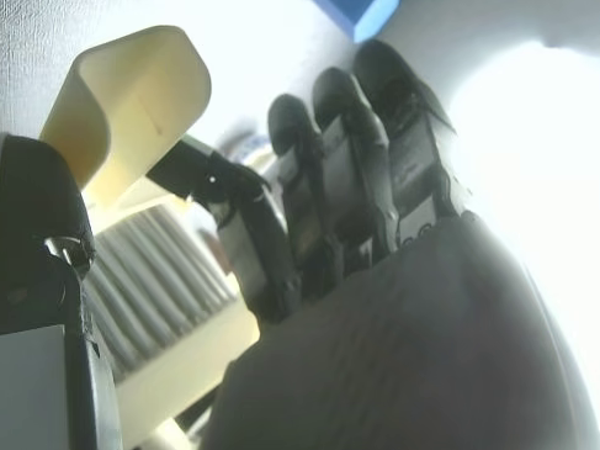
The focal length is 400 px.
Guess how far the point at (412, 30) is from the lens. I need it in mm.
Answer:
305
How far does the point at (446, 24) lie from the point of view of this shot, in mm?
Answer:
285
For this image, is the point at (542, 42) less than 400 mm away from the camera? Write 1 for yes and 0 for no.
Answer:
1
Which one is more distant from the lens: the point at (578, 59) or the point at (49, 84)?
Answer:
point at (578, 59)
